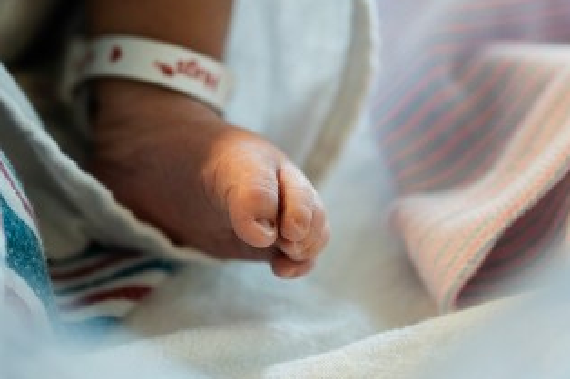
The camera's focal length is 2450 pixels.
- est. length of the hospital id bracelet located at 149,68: 3.9 cm
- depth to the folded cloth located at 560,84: 59.9 cm
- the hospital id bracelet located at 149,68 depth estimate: 58.3 cm
